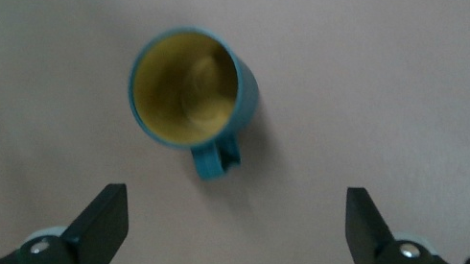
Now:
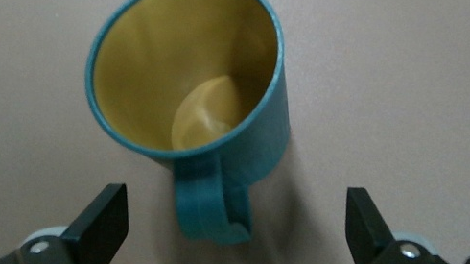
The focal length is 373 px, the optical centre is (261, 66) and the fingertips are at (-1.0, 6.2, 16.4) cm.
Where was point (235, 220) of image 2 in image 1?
[229, 161]
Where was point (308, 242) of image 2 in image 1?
[275, 156]
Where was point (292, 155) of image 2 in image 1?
[260, 105]
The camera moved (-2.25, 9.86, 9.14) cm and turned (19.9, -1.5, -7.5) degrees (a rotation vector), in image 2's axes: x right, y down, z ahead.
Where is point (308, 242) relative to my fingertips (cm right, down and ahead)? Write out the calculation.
In image 1: (275, 156)
Lens distortion: small
With the camera's turn undone = (275, 156) rotated by (-19.9, 1.5, 7.5) degrees = (265, 314)
Parallax in y = 314 − 242 = 72 px
Pixels from centre = 314 − 66 = 248 px
Depth = (focal length × move down − pixels from centre × move ahead) / parallax = (373 × 9.86 − 248 × 9.14) / 72 = (3677.78 − 2266.72) / 72 = 1411.06 / 72 = 19.6 cm
Right of the camera = (x − centre x) × depth / focal length = (308 − 261) × 19.6 / 373 = 2.5 cm
Down from the camera = (y − centre y) × depth / focal length = (242 − 66) × 19.6 / 373 = 9.2 cm
From the fingertips = (right, down, depth) − fingertips = (2.5, 9.2, 19.6) − (-1.0, 6.2, 16.4) = (3.5, 3.0, 3.2) cm
Between the fingers? no
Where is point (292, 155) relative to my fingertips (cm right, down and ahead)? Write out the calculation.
In image 1: (260, 105)
Lens distortion: small
With the camera's turn undone = (260, 105) rotated by (-19.9, 1.5, 7.5) degrees = (255, 247)
Parallax in y = 247 − 155 = 92 px
Pixels from centre = 247 − 66 = 181 px
Depth = (focal length × move down − pixels from centre × move ahead) / parallax = (373 × 9.86 − 181 × 9.14) / 92 = (3677.78 − 1654.34) / 92 = 2023.44 / 92 = 22.0 cm
Right of the camera = (x − centre x) × depth / focal length = (292 − 261) × 22.0 / 373 = 1.8 cm
Down from the camera = (y − centre y) × depth / focal length = (155 − 66) × 22.0 / 373 = 5.2 cm
From the fingertips = (right, down, depth) − fingertips = (1.8, 5.2, 22.0) − (-1.0, 6.2, 16.4) = (2.8, -1.0, 5.6) cm
Between the fingers? no
